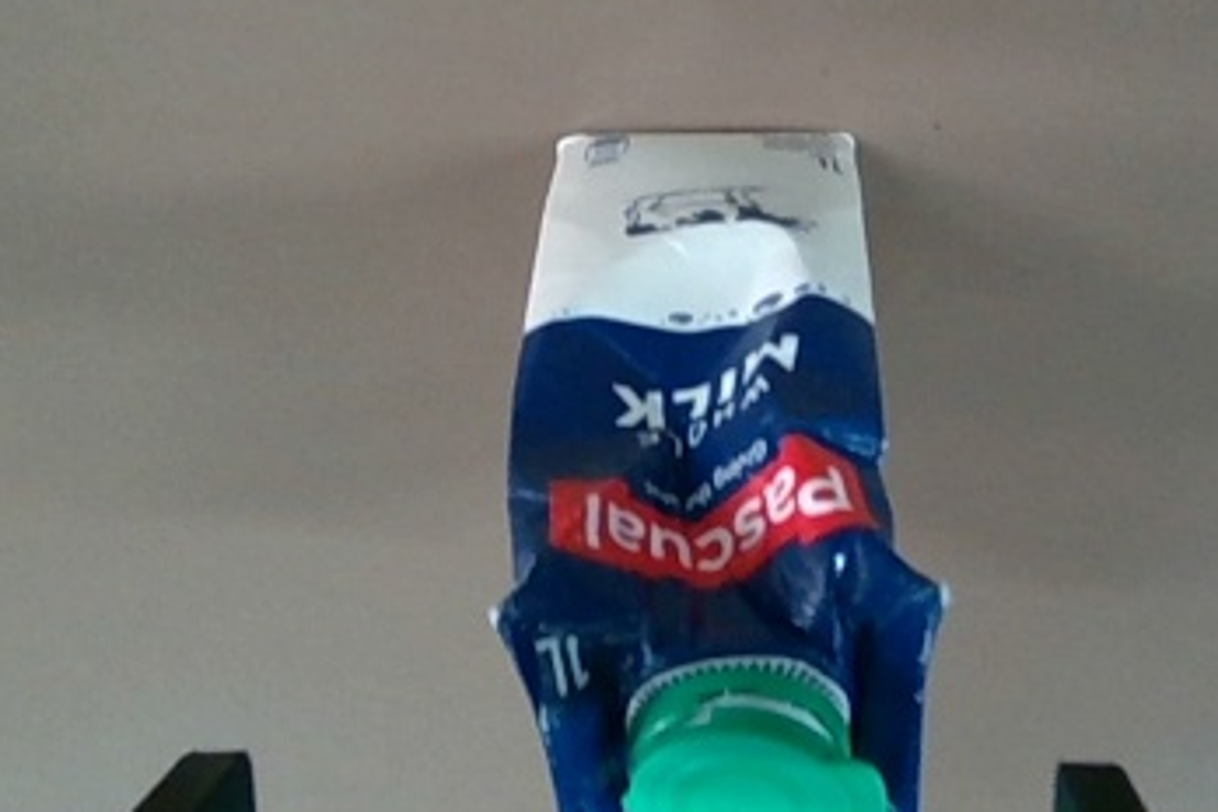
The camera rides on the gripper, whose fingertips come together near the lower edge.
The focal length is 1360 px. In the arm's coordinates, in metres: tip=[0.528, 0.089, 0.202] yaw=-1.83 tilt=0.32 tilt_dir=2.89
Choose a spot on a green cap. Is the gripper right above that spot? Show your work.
Green cap: at (754, 789)
Going straight down, the gripper lands at: (673, 716)
Offset right in the image ≈ 0.010 m
Offset up in the image ≈ -0.010 m
Image right, in the arm's axes = (cos(yaw), sin(yaw)) = (cos(-1.83), sin(-1.83)) = (-0.256, -0.967)
Image up, in the arm's axes = (-sin(yaw), cos(yaw)) = (0.967, -0.256)
Move = offset right * image right + offset up * image up = 0.010 * (-0.256, -0.967) + (-0.010) * (0.967, -0.256) = (-0.012, -0.007) m
Target = tip + move = (0.528, 0.089) + (-0.012, -0.007) = (0.516, 0.082) m
Length of the move = sqrt((-0.012)^2 + (-0.007)^2) = 0.014 m
Lined up (within 0.02 m)? 0.014 < 0.02, so yes
